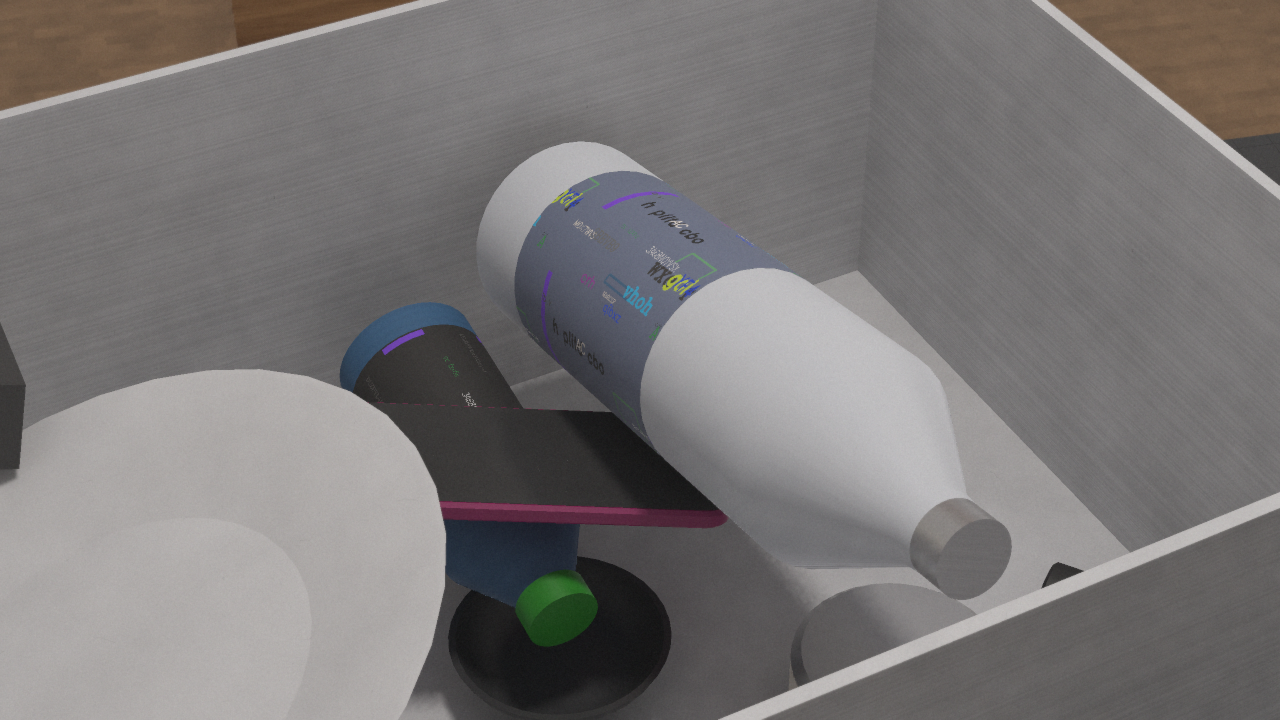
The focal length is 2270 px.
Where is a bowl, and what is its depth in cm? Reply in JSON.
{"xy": [571, 666], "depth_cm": 93.9}
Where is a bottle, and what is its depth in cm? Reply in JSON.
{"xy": [737, 371], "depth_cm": 80.7}
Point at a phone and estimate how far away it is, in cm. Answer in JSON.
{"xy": [548, 468], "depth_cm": 89.5}
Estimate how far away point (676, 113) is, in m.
1.029
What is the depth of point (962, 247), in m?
1.045
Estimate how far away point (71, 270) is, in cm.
92.4
